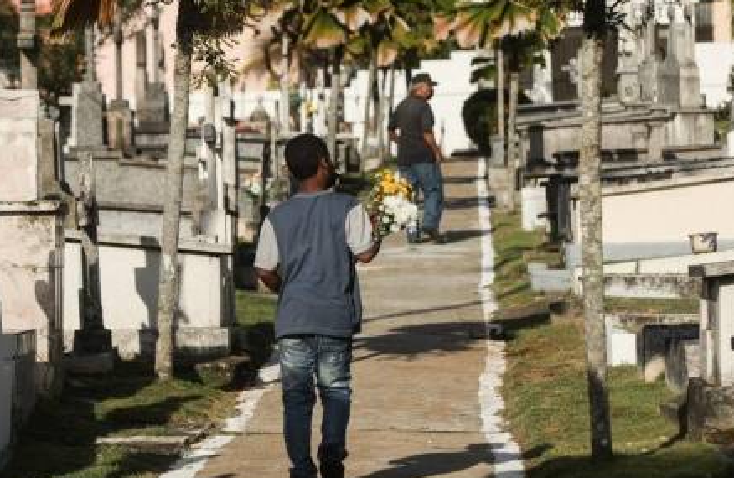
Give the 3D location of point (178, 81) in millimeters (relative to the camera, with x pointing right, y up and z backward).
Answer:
(-1427, 1192, -19808)

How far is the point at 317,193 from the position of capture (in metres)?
13.4

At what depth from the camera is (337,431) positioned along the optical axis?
13168 millimetres

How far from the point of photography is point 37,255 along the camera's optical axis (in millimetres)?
17896

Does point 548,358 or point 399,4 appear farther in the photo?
point 399,4

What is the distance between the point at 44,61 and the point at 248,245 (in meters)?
29.0

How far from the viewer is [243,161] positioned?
1584 inches

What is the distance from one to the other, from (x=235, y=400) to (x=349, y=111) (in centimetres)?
4490

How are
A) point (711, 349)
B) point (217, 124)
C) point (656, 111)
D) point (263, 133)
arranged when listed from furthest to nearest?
point (263, 133) > point (656, 111) > point (217, 124) > point (711, 349)

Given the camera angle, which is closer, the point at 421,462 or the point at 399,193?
the point at 421,462

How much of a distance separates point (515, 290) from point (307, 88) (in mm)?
36670

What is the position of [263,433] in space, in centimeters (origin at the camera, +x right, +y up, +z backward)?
(-66, -125, -1685)

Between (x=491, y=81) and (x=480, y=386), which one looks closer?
(x=480, y=386)

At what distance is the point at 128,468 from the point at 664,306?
7.10 meters

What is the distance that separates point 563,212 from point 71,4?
10529 millimetres

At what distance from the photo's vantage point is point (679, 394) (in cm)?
1558

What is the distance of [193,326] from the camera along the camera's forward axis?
2137 centimetres

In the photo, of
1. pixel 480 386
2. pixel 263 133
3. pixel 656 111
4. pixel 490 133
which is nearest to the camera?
pixel 480 386

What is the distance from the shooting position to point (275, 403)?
18666 millimetres

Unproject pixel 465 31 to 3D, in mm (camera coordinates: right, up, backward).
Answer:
(1322, 2803, -35265)

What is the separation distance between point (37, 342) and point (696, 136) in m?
21.7

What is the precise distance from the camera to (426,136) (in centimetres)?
3188

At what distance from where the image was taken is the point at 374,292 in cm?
2753
